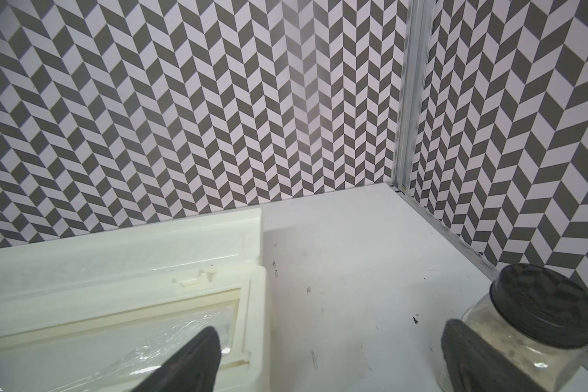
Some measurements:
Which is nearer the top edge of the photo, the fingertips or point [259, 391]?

The fingertips are closer to the top edge than point [259, 391].

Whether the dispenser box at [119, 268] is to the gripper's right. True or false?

false

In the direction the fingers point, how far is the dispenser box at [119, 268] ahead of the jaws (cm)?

The dispenser box at [119, 268] is 15.1 cm ahead.

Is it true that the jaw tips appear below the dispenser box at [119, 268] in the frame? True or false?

True.

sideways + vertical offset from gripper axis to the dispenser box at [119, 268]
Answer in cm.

You'd move 24.1 cm to the left and 10.4 cm down.

